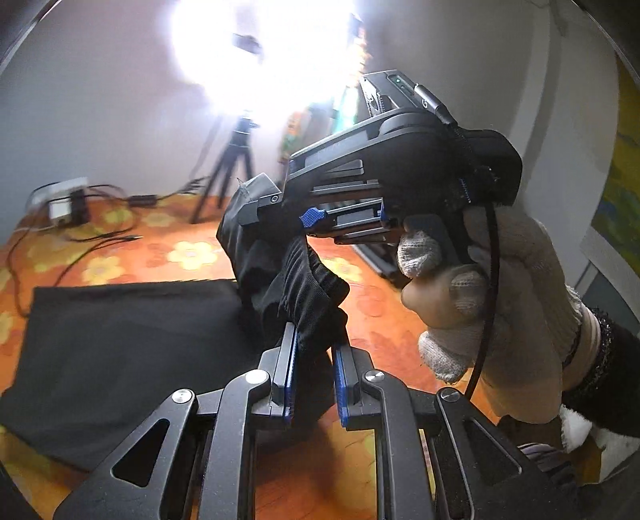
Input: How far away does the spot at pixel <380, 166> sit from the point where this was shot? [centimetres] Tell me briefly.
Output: The camera is separated from the spot at pixel <380, 166> by 10.8 cm.
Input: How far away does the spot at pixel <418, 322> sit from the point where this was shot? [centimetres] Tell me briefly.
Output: The camera is separated from the spot at pixel <418, 322> by 35.8 cm.
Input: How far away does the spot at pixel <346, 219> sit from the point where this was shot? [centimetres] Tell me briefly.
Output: The camera is separated from the spot at pixel <346, 219> by 18.2 cm.
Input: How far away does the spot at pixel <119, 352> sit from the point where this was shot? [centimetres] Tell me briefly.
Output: The camera is separated from the spot at pixel <119, 352> by 16.8 cm.
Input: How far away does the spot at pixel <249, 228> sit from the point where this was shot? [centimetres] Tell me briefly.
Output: The camera is separated from the spot at pixel <249, 228> by 17.6 cm.
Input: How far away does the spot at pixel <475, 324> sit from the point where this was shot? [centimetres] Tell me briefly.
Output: The camera is separated from the spot at pixel <475, 324> by 10.4 cm.
